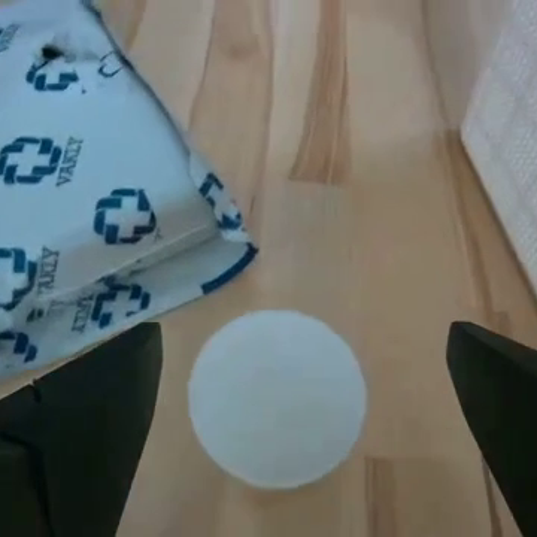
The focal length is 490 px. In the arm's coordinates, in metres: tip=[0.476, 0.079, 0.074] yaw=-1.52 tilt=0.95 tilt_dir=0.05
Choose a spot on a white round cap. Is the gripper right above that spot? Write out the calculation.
White round cap: pixel (276, 382)
Going straight down, the gripper lands at: (314, 378)
Error right in the image ≈ -0.009 m
Error up in the image ≈ -0.001 m
Image right, in the arm's axes = (cos(yaw), sin(yaw)) = (cos(-1.52), sin(-1.52)) = (0.051, -0.999)
Image up, in the arm's axes = (-sin(yaw), cos(yaw)) = (0.999, 0.051)
Move = error right · image right + error up · image up = -0.009 · (0.051, -0.999) + (-0.001) · (0.999, 0.051) = (-0.001, 0.009) m
Goal = tip + move = (0.476, 0.079) + (-0.001, 0.009) = (0.475, 0.088) m
Length of the move = √((-0.001)² + 0.009²) = 0.009 m
Lined up (within 0.02 m)? 0.009 < 0.02, so yes
